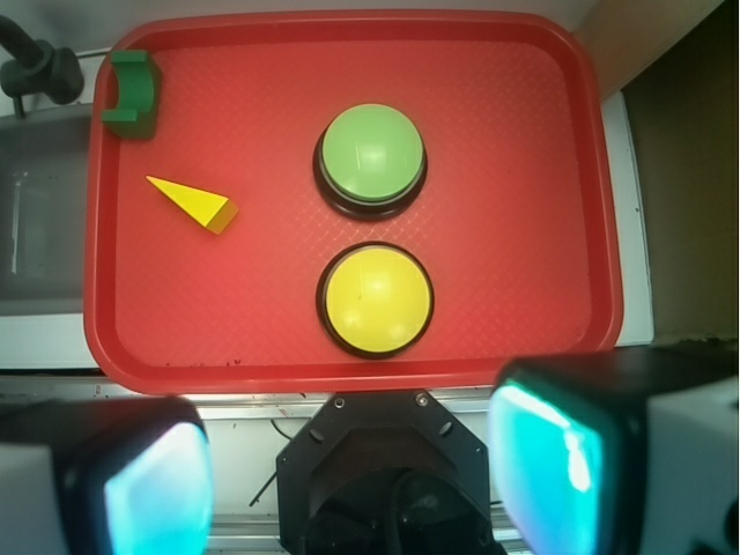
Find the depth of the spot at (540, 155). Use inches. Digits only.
11.8
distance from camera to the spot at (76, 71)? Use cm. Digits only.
29.0
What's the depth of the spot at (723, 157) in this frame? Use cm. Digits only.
22.4
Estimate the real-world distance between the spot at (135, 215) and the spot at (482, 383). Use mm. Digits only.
294
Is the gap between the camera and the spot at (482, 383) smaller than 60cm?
Yes.
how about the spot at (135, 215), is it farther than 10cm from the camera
Yes.
